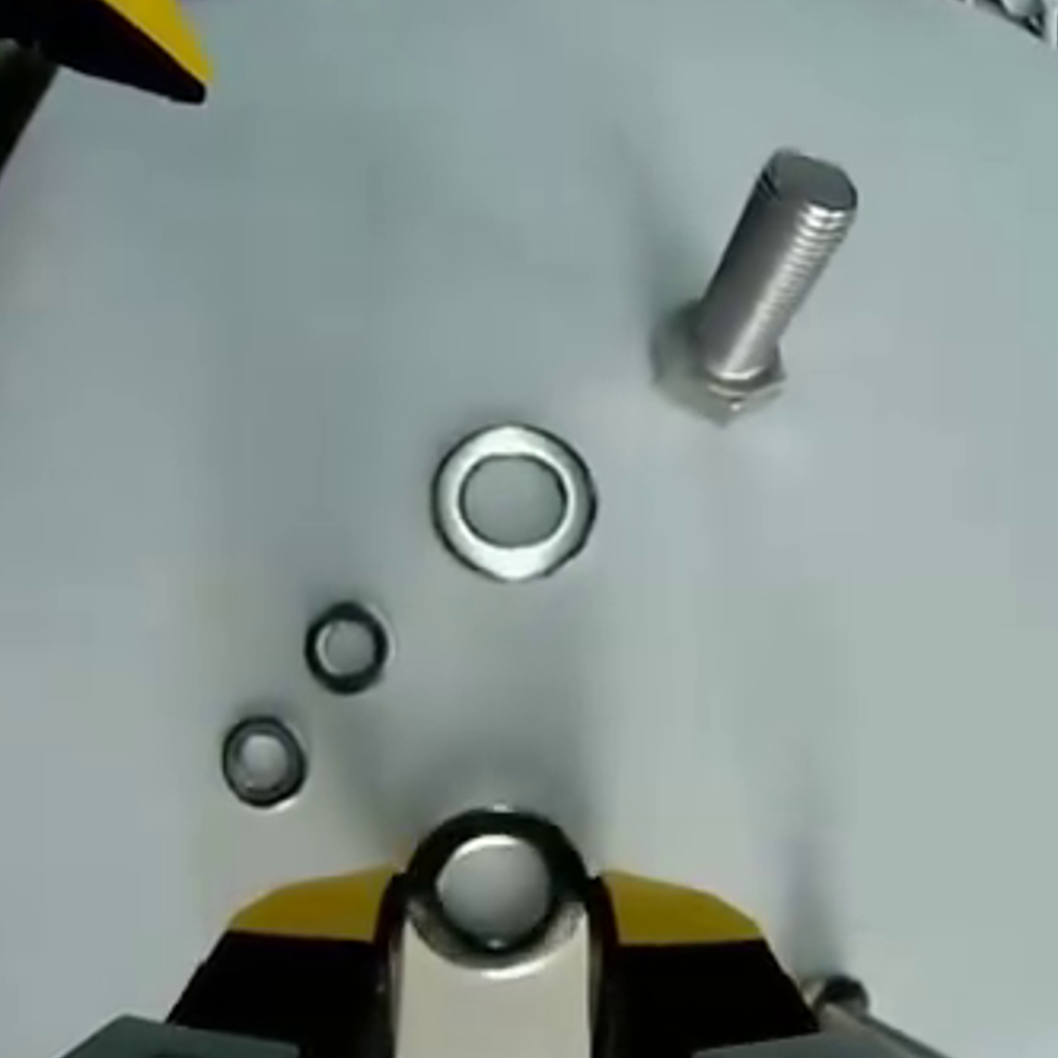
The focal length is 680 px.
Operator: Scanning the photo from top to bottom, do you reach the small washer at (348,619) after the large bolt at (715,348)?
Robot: Yes
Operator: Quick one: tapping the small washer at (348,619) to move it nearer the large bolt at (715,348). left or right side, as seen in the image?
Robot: Left
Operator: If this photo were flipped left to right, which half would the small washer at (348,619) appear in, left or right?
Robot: Right
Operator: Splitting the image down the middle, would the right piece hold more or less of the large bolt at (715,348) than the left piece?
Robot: More
